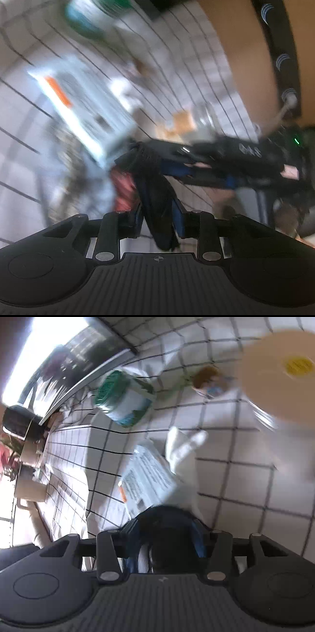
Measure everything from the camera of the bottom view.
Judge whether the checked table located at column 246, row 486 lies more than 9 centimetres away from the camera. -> Yep
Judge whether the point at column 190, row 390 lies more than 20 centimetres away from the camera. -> Yep
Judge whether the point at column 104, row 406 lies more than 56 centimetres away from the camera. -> Nope
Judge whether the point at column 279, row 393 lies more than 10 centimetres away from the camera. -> Nope
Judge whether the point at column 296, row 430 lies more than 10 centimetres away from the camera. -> Nope
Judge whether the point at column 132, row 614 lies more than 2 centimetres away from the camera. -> Yep
